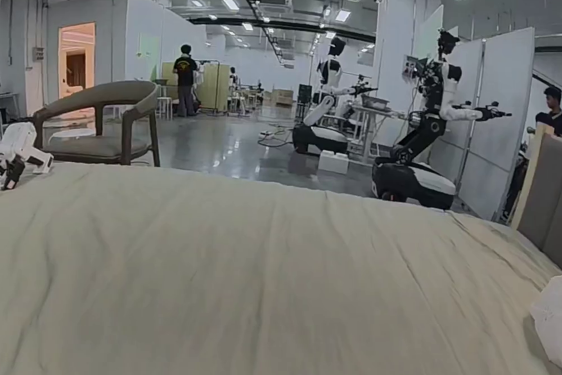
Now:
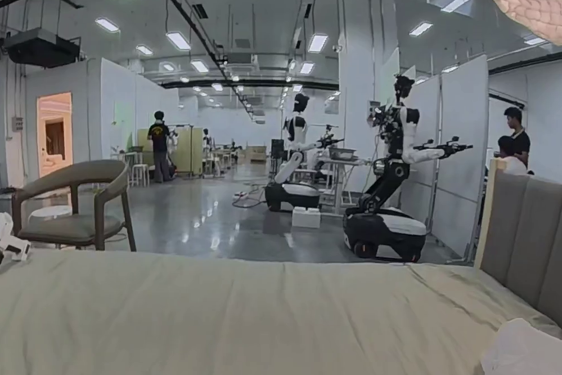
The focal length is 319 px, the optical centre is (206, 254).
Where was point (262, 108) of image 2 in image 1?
[292, 52]
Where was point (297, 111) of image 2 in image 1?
[333, 54]
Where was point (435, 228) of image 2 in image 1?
[462, 192]
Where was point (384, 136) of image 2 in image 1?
[422, 89]
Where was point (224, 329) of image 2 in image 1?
[271, 244]
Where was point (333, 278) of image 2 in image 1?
[377, 211]
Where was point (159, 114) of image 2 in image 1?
[186, 48]
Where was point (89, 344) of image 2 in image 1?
[121, 250]
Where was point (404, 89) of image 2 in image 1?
[448, 45]
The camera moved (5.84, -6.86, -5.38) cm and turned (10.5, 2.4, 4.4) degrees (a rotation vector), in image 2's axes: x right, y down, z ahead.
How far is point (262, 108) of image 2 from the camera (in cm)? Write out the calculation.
Same point in image 1: (292, 52)
Lens distortion: too large to triangulate
Depth by eye ≈ 704.7 cm
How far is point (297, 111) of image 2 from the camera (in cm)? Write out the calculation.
Same point in image 1: (333, 54)
Lens distortion: too large to triangulate
Depth by eye ≈ 372.3 cm
